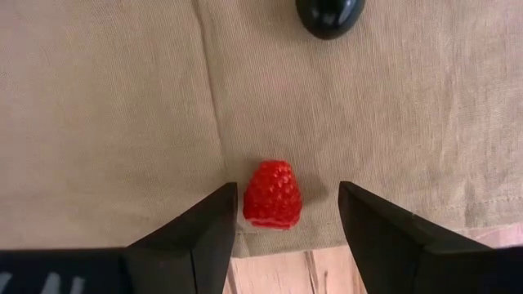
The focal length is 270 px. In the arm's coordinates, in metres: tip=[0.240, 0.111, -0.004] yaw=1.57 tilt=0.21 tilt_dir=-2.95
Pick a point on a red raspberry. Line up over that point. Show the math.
Red raspberry: at (274, 194)
Spot straight below the gripper: (292, 192)
Error right in the image ≈ -0.008 m
Error up in the image ≈ 0.001 m
Image right, in the arm's axes = (cos(yaw), sin(yaw)) = (cos(1.57), sin(1.57)) = (0.001, 1.000)
Image up, in the arm's axes = (-sin(yaw), cos(yaw)) = (-1.000, 0.001)
Move = error right * image right + error up * image up = -0.008 * (0.001, 1.000) + 0.001 * (-1.000, 0.001) = (-0.001, -0.008) m
Goal = tip + move = (0.240, 0.111) + (-0.001, -0.008) = (0.239, 0.103) m
Distance to move = sqrt((-0.001)^2 + (-0.008)^2) = 0.008 m
Lined up to begin with (within 0.02 m)? 0.008 < 0.02, so yes
